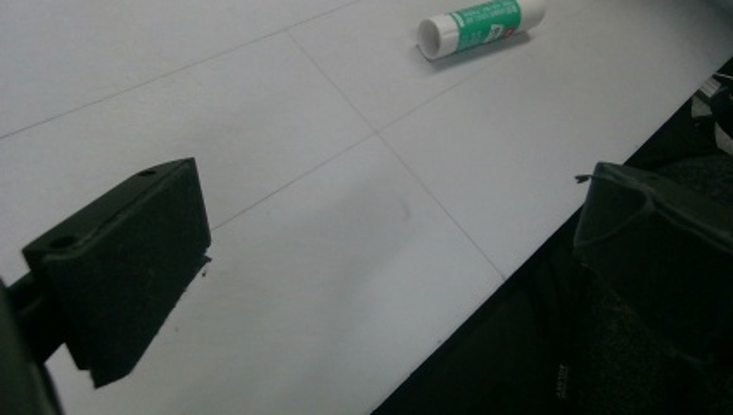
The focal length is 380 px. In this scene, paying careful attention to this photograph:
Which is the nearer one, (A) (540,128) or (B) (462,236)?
(B) (462,236)

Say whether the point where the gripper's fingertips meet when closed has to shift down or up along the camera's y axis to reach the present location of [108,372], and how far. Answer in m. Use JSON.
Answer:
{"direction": "down", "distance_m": 0.033}

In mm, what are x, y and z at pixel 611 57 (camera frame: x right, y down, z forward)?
(192, -117, 292)

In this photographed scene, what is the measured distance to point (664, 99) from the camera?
28.5 cm

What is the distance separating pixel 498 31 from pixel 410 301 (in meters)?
0.19

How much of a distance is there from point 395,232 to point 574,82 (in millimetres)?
189

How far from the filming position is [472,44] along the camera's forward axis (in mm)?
248

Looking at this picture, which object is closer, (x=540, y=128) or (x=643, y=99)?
(x=540, y=128)

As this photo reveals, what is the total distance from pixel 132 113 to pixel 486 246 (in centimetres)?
19.9

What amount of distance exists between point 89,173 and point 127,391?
100 millimetres

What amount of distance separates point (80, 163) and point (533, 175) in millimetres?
243

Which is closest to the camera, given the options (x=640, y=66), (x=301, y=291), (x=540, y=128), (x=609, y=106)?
(x=301, y=291)

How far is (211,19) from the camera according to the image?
22.9 centimetres

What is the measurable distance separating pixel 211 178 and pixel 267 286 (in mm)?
61

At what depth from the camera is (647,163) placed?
255 mm

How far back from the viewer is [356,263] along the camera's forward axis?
0.18m

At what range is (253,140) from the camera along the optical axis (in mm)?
200

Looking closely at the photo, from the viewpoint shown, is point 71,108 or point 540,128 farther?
point 540,128

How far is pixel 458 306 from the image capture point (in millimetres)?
184

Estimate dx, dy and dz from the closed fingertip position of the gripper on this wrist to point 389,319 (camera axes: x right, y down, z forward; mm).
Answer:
(6, 57, 68)

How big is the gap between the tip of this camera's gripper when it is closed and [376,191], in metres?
0.10

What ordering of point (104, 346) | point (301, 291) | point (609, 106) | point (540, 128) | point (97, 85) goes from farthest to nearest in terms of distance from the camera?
point (609, 106) → point (540, 128) → point (97, 85) → point (301, 291) → point (104, 346)

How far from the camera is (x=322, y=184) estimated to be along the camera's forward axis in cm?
19.7

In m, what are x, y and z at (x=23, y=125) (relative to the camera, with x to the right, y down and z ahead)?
(-0.165, -0.040, 0.179)

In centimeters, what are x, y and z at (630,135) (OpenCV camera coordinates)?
(18.4, -5.0, 26.0)

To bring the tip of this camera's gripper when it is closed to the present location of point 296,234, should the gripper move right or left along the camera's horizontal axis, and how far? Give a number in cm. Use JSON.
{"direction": "left", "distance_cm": 3.9}

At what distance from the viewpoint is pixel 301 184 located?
0.20 meters
